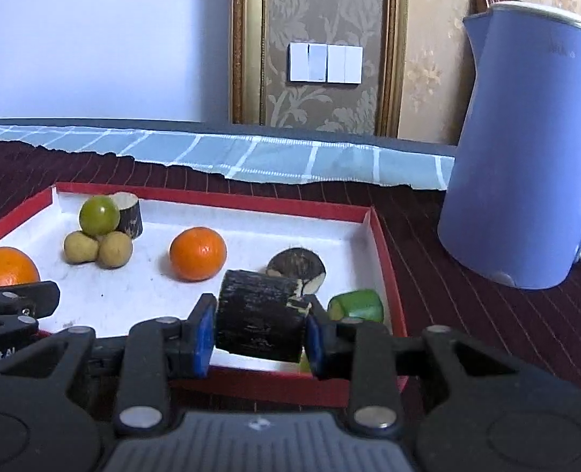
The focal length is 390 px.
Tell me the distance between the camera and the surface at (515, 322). The surface at (515, 322) lies at roughly 10.5 in from the camera.
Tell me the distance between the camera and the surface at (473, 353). The surface at (473, 353) lies at roughly 3.2 in from the camera.
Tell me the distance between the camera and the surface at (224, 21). The surface at (224, 21) lies at roughly 33.8 in from the camera.
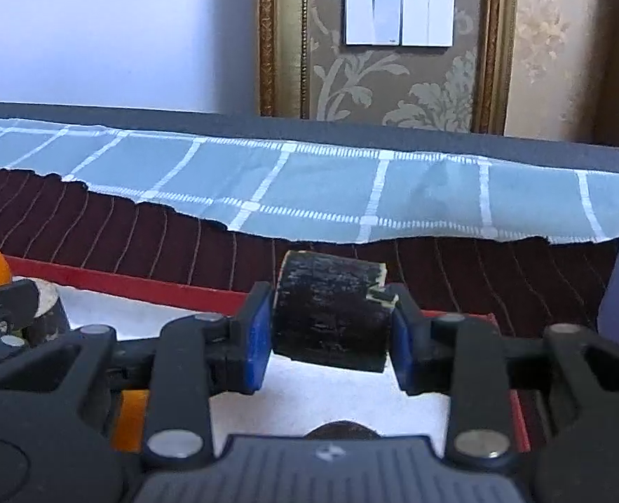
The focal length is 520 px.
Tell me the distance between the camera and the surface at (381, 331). The surface at (381, 331) lies at roughly 5.0 in from the camera.
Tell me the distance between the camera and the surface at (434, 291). The surface at (434, 291) lies at roughly 11.8 in from the camera.
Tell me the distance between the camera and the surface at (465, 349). The surface at (465, 349) lies at roughly 3.4 in from the camera.
